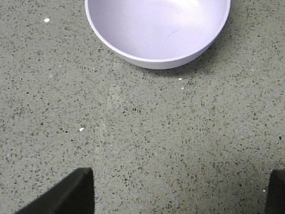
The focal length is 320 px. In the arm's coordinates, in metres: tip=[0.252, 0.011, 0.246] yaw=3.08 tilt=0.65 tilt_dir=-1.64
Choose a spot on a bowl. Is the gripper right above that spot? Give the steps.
Bowl: pixel (158, 13)
Where the gripper would land: (176, 198)
Gap right in the picture ≈ -0.023 m
Gap up in the picture ≈ 0.192 m
Picture right, in the arm's axes = (cos(yaw), sin(yaw)) = (cos(3.08), sin(3.08)) = (-0.998, 0.062)
Picture up, in the arm's axes = (-sin(yaw), cos(yaw)) = (-0.062, -0.998)
Move = gap right · picture right + gap up · picture up = -0.023 · (-0.998, 0.062) + 0.192 · (-0.062, -0.998) = (0.011, -0.193) m
Goal = tip + move = (0.252, 0.011) + (0.011, -0.193) = (0.263, -0.182) m
Length of the move = √(0.011² + (-0.193)²) = 0.193 m
Lined up (within 0.02 m)? 0.193 ≥ 0.02, so no
